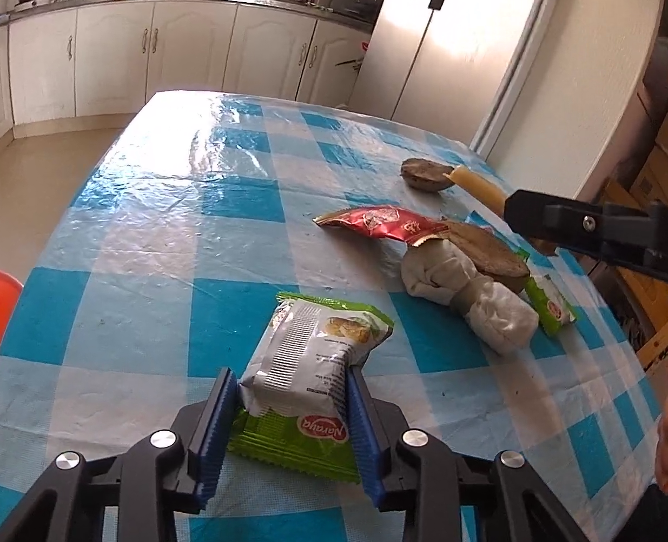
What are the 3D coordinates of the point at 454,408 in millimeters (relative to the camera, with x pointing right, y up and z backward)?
(64, -69, -154)

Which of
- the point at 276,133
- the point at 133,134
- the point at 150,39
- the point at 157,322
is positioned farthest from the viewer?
the point at 150,39

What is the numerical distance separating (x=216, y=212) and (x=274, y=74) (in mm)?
1680

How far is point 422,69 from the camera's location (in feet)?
3.06

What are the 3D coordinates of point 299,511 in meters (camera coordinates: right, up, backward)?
(-0.010, -0.087, -0.097)

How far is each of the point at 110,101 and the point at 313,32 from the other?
1125mm

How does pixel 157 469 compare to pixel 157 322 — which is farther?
pixel 157 322

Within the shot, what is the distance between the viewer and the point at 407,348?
17.3 centimetres

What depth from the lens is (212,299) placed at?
15.4 cm

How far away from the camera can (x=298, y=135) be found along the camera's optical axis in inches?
14.01

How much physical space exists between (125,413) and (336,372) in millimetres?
82

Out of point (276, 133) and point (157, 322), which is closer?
point (157, 322)

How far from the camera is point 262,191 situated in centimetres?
24.1

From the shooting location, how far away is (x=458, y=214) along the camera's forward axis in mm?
337

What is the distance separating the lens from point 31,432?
0.07m

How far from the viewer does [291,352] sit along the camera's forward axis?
11.5 centimetres

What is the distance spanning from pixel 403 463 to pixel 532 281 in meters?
0.24

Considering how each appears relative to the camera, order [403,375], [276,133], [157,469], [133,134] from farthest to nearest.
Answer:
[276,133]
[133,134]
[403,375]
[157,469]

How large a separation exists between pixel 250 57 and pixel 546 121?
148.8 cm

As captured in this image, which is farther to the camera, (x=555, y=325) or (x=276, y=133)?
(x=276, y=133)

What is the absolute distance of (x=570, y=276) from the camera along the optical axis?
1.171 feet

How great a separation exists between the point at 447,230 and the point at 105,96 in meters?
1.85

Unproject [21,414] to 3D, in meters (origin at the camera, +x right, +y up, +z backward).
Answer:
(-0.120, -0.055, -0.076)
